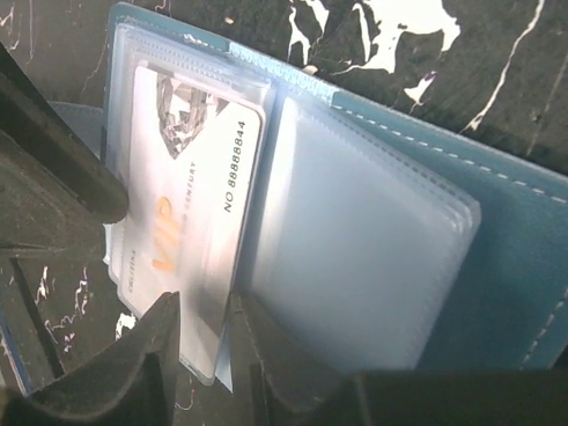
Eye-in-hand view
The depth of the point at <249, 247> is 0.14 metres.
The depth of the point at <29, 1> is 0.23 metres.
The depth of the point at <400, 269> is 0.11 metres.
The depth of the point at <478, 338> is 0.10 metres.
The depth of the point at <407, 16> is 0.11 metres.
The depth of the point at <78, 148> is 0.16 metres.
